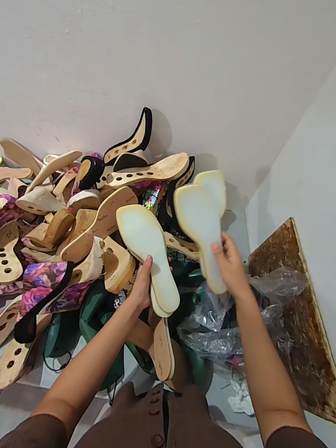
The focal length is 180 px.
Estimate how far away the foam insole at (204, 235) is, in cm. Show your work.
Opposite edges: (177, 189), (226, 291)
Physical size ≈ 24.0 cm
Apparent size = √((226 − 177)² + (291 − 189)²) = 113 px
Distance = focal length × physical size / apparent size = 180 × 24.0 / 113 = 38.2 cm
